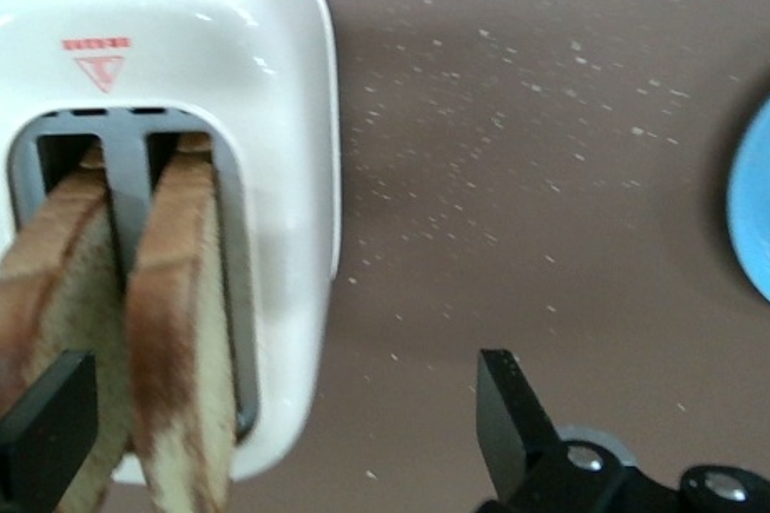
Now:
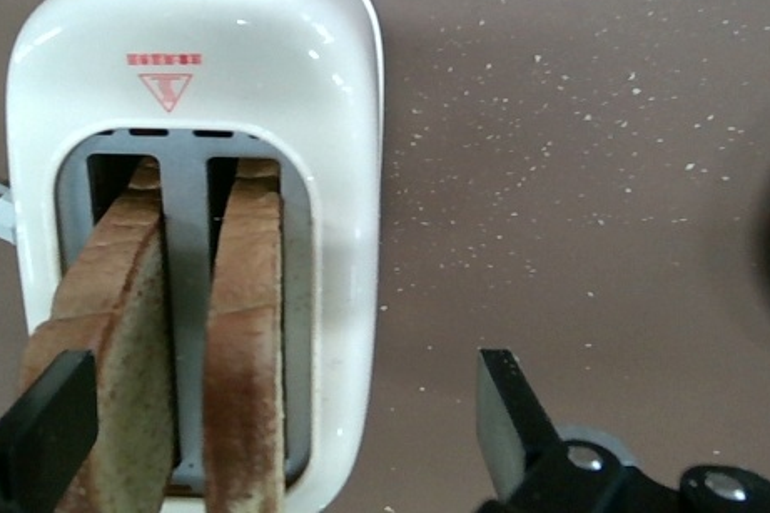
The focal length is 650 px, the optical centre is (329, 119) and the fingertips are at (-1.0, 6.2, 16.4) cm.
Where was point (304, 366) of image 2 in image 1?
[247, 325]
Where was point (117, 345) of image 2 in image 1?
[59, 303]
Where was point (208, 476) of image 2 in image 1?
[137, 413]
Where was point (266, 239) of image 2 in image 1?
[193, 203]
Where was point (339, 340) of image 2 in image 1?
[279, 301]
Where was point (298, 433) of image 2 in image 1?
[247, 390]
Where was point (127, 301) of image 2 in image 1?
[69, 265]
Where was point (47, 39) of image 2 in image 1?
out of view
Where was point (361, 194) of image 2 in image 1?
[292, 163]
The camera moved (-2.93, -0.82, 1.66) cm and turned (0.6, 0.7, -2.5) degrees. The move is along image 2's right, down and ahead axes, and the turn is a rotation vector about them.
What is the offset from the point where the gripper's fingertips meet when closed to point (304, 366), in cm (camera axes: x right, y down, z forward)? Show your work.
Same point in image 1: (247, 325)
Lens distortion: small
With the camera's turn undone = (247, 325) rotated by (-0.6, -0.7, 2.5) degrees = (230, 329)
Parallax in x = 230 - 304 = -74 px
Pixels from centre = 230 - 329 = -99 px
Depth = (focal length × move right - pixels from centre × move ahead) / parallax = (650 × (-2.93) - (-99) × 1.66) / (-74) = (-1904.5 - (-164.34)) / (-74) = -1740.16 / (-74) = 23.5 cm
Right of the camera = (x - centre x) × depth / focal length = (304 - 329) × 23.5 / 650 = -0.9 cm
Down from the camera = (y - centre y) × depth / focal length = (366 - 119) × 23.5 / 650 = 8.9 cm
Offset = (right, down, depth) - fingertips = (-0.9, 8.9, 23.5) - (-1.0, 6.2, 16.4) = (0.1, 2.7, 7.1) cm
Between the fingers? no
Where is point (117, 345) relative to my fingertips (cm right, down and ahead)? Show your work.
Same point in image 1: (59, 303)
Lens distortion: small
With the camera's turn undone = (59, 303) rotated by (-0.6, -0.7, 2.5) degrees = (41, 299)
Parallax in x = 41 - 117 = -76 px
Pixels from centre = 41 - 329 = -288 px
Depth = (focal length × move right - pixels from centre × move ahead) / parallax = (650 × (-2.93) - (-288) × 1.66) / (-76) = (-1904.5 - (-478.08)) / (-76) = -1426.42 / (-76) = 18.8 cm
Right of the camera = (x - centre x) × depth / focal length = (117 - 329) × 18.8 / 650 = -6.1 cm
Down from the camera = (y - centre y) × depth / focal length = (345 - 119) × 18.8 / 650 = 6.5 cm
Offset = (right, down, depth) - fingertips = (-6.1, 6.5, 18.8) - (-1.0, 6.2, 16.4) = (-5.1, 0.3, 2.4) cm
Between the fingers? no
